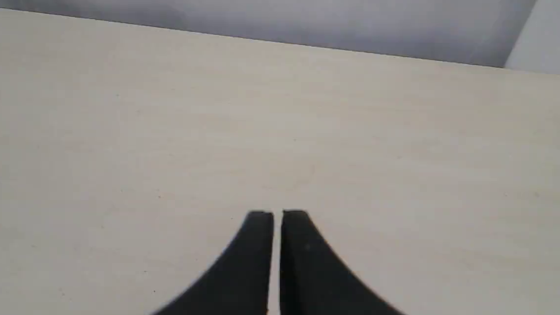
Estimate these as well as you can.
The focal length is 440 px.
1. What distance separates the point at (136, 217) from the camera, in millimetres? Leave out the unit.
349
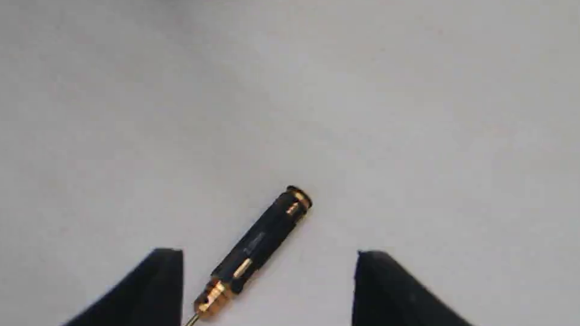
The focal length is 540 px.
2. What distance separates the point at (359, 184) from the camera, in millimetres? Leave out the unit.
326
